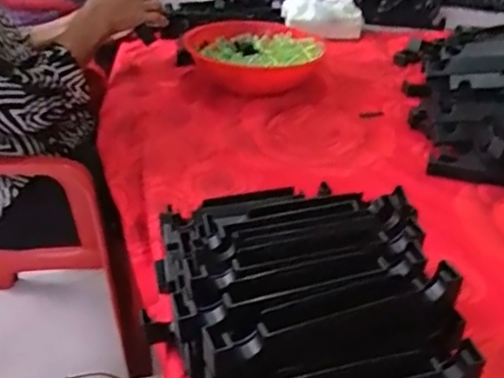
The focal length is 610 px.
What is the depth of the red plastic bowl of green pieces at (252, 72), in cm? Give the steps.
Edge pixels: (182, 46), (325, 46)
Real span ≈ 27.2 cm
Span in pixels = 325 - 182 = 143 px
Depth = focal length * real span / span in pixels = 610 * 27.2 / 143 = 116.0 cm
